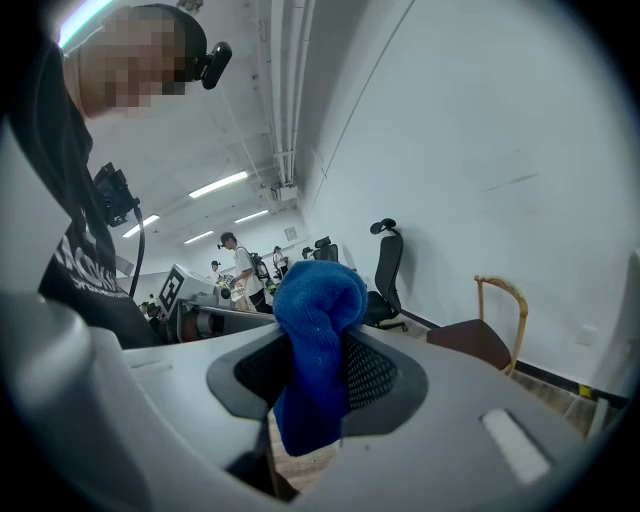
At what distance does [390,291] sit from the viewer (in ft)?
3.661

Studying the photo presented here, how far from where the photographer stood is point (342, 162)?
173.9 cm

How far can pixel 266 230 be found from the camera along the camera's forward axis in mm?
5128

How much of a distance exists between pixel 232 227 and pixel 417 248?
5515mm

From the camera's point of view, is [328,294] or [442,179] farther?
[442,179]

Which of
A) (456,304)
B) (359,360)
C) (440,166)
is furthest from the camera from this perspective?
(456,304)

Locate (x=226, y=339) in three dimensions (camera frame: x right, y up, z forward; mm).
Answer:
(-51, -48, 67)

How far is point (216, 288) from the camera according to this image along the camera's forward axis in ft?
0.648

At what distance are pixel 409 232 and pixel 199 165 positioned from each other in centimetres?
384.5

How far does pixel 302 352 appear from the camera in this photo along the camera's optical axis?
0.276ft

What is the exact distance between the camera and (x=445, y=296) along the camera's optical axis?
0.944 metres

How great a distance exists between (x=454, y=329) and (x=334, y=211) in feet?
7.692

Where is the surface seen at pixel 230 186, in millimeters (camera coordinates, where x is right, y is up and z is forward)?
(-2458, 1759, 3599)

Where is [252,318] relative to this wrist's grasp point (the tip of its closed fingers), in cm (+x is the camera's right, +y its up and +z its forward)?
(-6.5, -1.8, 3.8)

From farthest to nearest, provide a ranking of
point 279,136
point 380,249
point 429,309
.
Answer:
1. point 279,136
2. point 380,249
3. point 429,309

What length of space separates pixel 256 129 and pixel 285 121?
1137 millimetres

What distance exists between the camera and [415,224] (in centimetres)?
105.6

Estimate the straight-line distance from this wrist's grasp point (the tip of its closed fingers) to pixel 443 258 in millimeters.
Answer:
1170

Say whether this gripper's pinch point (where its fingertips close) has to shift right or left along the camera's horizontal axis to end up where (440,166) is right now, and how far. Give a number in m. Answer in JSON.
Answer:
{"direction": "right", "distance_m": 0.702}

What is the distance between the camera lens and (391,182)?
3.726 feet

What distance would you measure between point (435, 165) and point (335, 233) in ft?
7.651

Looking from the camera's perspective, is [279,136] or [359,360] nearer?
[359,360]

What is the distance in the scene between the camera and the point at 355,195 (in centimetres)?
177.2

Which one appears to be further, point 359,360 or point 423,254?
point 423,254

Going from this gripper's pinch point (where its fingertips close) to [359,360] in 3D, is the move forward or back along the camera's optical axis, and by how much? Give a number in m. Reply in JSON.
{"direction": "back", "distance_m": 0.029}

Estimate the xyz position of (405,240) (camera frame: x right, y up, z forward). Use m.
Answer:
(0.745, 0.092, 1.233)

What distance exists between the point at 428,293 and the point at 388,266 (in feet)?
1.424
